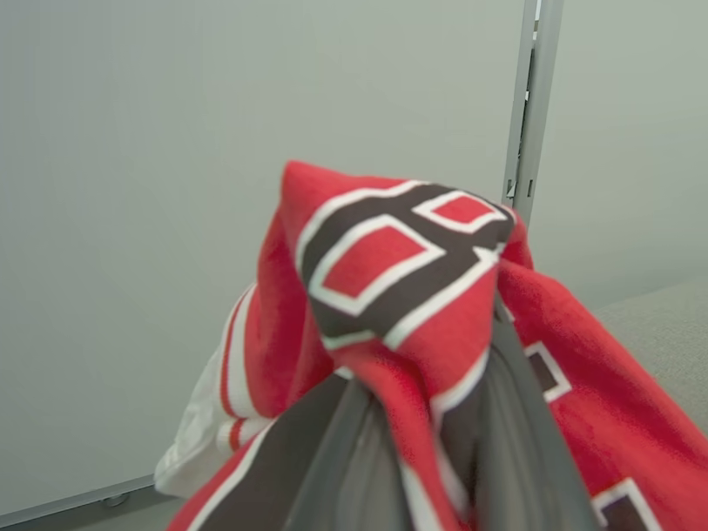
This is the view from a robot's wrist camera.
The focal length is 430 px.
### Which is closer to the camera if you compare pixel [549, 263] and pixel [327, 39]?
Should be pixel [327, 39].

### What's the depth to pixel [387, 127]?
The camera is 666mm from pixel [387, 127].

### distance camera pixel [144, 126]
567mm from the camera.

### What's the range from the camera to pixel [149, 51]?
The camera is 536mm from pixel [149, 51].

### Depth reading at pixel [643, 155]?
Approximately 869mm.

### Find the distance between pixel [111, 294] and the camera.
Close to 626mm.

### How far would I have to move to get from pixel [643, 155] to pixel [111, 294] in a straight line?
I get 1061mm.

